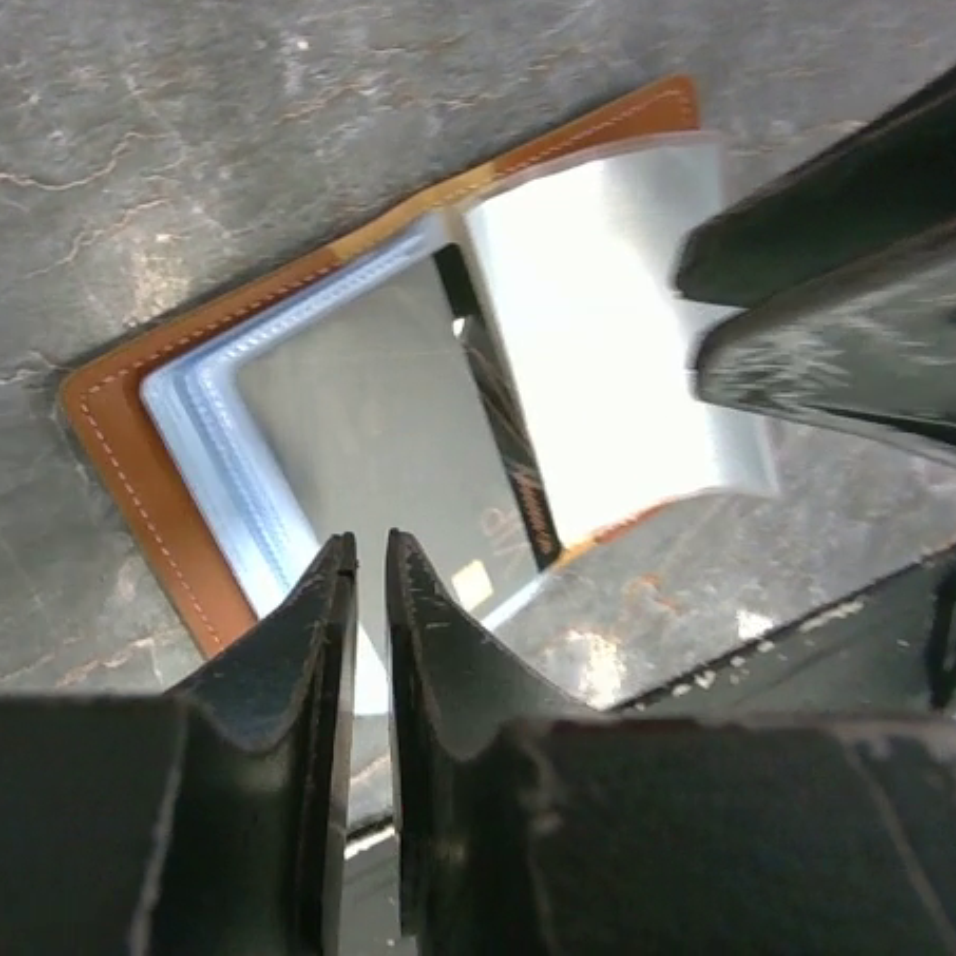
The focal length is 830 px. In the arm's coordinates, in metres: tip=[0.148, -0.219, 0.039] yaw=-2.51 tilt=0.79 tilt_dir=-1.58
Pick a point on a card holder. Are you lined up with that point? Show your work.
Card holder: pixel (110, 423)
Going straight down, the gripper lands at: (314, 526)
Offset right in the picture ≈ -0.036 m
Offset up in the picture ≈ 0.024 m
Picture right, in the arm's axes = (cos(yaw), sin(yaw)) = (cos(-2.51), sin(-2.51)) = (-0.807, -0.590)
Picture up, in the arm's axes = (-sin(yaw), cos(yaw)) = (0.590, -0.807)
Move = offset right × picture right + offset up × picture up = -0.036 × (-0.807, -0.590) + 0.024 × (0.590, -0.807) = (0.043, 0.002) m
New position = tip + move = (0.148, -0.219) + (0.043, 0.002) = (0.191, -0.217) m
Distance to move = √(0.043² + 0.002²) = 0.043 m
Lined up (within 0.02 m)? 0.043 ≥ 0.02, so no
